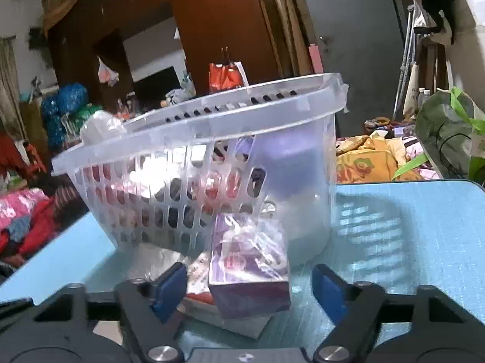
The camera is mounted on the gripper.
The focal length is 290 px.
- width across the small purple carton: 0.03 m
- range to the small purple carton: 0.12 m
- straight-line distance the small purple carton located at (250, 274) to the blue package located at (73, 96): 3.38 m
